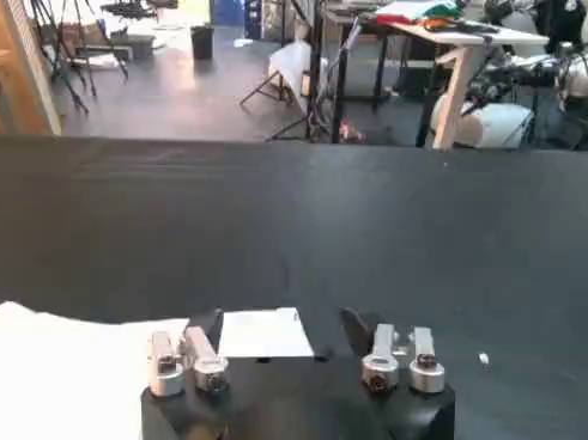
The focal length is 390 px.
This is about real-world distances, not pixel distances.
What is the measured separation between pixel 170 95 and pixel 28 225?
353.9 centimetres

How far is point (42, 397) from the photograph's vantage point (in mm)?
193

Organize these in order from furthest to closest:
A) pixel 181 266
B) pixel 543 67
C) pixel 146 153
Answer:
pixel 543 67 → pixel 146 153 → pixel 181 266

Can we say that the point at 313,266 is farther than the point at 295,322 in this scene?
Yes

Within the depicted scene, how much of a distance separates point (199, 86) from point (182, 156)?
12.036 ft

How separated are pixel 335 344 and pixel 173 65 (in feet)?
16.274

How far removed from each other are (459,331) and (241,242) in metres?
0.168

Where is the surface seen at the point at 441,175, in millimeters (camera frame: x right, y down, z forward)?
(158, -48, 433)

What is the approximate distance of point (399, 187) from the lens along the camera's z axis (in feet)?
1.340

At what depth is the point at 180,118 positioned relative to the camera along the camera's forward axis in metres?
3.001

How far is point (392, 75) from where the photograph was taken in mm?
3965

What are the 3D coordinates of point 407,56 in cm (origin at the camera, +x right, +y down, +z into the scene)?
(105.4, -152.0, 372.3)

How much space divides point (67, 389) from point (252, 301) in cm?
11.8

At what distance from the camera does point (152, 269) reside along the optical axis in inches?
11.10

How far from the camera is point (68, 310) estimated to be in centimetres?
24.5

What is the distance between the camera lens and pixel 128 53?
4.789 metres

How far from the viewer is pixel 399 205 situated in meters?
0.378

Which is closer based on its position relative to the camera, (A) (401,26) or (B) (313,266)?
(B) (313,266)

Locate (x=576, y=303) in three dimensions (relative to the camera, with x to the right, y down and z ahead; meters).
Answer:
(0.194, 0.057, 0.280)

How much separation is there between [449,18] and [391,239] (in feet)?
4.964

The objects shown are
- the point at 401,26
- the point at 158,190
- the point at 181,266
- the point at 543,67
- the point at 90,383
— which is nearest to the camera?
the point at 90,383

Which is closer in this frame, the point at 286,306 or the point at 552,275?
the point at 286,306

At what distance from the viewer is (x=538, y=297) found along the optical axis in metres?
0.283
